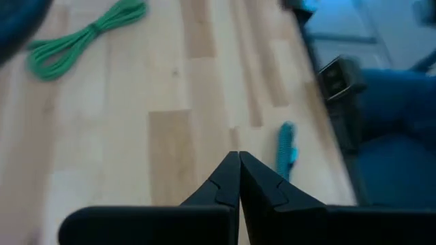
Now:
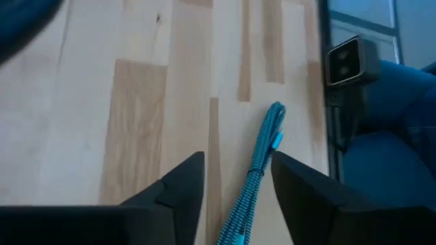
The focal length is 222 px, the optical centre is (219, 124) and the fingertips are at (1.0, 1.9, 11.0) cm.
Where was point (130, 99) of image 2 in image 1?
[164, 142]
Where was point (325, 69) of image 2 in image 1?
[321, 87]
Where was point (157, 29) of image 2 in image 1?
[176, 82]
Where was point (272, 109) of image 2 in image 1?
[284, 128]
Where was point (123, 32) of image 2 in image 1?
[150, 89]
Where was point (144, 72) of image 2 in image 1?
[172, 118]
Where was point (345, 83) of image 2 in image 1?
[340, 95]
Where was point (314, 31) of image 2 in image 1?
[301, 57]
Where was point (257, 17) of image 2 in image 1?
[253, 55]
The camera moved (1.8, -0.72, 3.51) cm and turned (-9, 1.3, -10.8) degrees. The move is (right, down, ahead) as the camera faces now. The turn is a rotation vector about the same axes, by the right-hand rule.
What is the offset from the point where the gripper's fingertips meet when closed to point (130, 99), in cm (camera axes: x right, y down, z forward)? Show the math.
Same point in image 1: (164, 142)
Lens distortion: small
Without the rotation = (164, 142) rotated by (9, -1.3, 10.8) degrees = (159, 96)
Disparity in x = 159 - 130 = 29 px
Pixels from centre = 159 - 219 = -60 px
Depth = (focal length * move right - pixels from centre * move ahead) / disparity = (222 * 1.8 - (-60) * 3.51) / 29 = (399.6 - (-210.6)) / 29 = 610.2 / 29 = 21.0 cm
Right of the camera = (x - centre x) * depth / focal length = (130 - 219) * 21.0 / 222 = -8.4 cm
Down from the camera = (y - centre y) * depth / focal length = (99 - 124) * 21.0 / 222 = -2.4 cm
From the fingertips = (right, down, depth) - fingertips = (-8.4, -2.4, 21.0) - (1.0, 1.9, 11.0) = (-9.4, -4.3, 10.0) cm
Would closing now pinch that exact spot? no
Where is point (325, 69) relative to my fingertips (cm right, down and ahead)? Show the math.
Same point in image 1: (321, 87)
Lens distortion: small
Without the rotation = (321, 87) rotated by (9, -1.3, 10.8) degrees = (327, 71)
Disparity in x = 327 - 325 = 2 px, too small to triangulate
Depth: about 26.8 cm
Right of the camera: about 13.0 cm
Down from the camera: about -6.7 cm
From the fingertips = (right, down, depth) - fingertips = (13.0, -6.7, 26.8) - (1.0, 1.9, 11.0) = (12.0, -8.6, 15.8) cm
Would closing now pinch that exact spot? no
